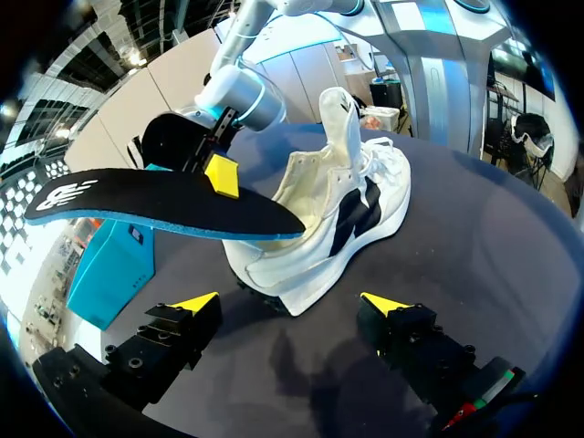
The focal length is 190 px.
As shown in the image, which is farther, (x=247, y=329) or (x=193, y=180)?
(x=247, y=329)

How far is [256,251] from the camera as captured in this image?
0.150m

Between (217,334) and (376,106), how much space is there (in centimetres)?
278.2

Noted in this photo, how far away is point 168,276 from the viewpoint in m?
0.327

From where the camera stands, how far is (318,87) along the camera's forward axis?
2.167m

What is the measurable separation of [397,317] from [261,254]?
10.9cm

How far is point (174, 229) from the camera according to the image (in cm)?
8.4

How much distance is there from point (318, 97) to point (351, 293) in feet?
9.173

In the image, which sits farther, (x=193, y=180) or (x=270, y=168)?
(x=270, y=168)

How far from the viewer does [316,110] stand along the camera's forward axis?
7.820ft

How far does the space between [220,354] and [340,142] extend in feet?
0.953

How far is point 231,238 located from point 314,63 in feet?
9.335

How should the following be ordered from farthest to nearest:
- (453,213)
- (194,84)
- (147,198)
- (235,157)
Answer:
1. (194,84)
2. (235,157)
3. (453,213)
4. (147,198)

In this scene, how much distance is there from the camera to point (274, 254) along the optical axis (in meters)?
0.152

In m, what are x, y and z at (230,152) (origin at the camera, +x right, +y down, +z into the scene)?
(-0.240, -0.284, 0.711)

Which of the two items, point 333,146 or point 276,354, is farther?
point 333,146

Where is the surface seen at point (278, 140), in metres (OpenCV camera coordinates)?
(-0.038, -0.273, 0.596)

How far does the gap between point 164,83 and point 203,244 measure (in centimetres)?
212.4

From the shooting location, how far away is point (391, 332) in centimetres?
6.4

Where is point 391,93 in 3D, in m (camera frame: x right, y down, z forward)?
(1.259, -1.630, 1.762)

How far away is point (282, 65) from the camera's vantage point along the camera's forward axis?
178.9 cm

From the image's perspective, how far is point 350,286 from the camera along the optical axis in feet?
0.655

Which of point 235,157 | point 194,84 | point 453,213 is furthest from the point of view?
point 194,84
